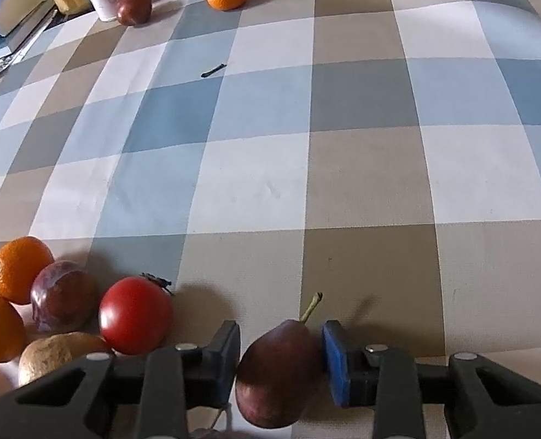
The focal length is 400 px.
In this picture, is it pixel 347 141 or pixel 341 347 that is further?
pixel 347 141

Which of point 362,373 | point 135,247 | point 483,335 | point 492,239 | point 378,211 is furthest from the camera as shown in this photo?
point 135,247

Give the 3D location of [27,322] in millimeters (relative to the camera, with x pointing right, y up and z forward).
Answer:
(-148, -61, 211)

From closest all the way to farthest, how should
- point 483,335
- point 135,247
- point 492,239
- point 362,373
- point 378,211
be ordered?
point 362,373 < point 483,335 < point 492,239 < point 378,211 < point 135,247

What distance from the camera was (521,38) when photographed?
0.23m

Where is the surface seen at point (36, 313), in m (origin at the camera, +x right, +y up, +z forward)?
(-0.121, -0.048, 0.182)

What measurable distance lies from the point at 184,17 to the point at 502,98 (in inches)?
11.12

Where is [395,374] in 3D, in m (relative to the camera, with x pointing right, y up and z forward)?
(0.027, -0.034, 0.081)

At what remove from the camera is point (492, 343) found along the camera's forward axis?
149 mm

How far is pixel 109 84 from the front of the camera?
1.032 ft

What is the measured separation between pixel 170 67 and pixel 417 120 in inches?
7.67

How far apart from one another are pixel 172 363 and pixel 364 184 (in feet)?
0.48

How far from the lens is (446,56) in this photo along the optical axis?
0.24m

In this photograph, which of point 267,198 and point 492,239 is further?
point 267,198

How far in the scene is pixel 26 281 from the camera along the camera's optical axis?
192 mm

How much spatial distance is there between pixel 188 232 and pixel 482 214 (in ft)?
0.50

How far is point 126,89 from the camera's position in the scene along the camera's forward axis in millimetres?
304

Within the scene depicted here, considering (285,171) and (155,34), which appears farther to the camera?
(155,34)

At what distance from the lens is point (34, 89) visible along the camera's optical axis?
1.171 ft

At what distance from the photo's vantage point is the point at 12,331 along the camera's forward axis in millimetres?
186

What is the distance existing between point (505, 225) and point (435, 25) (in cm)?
17.1

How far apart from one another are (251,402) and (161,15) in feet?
1.21

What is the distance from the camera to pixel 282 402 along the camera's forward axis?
0.399ft
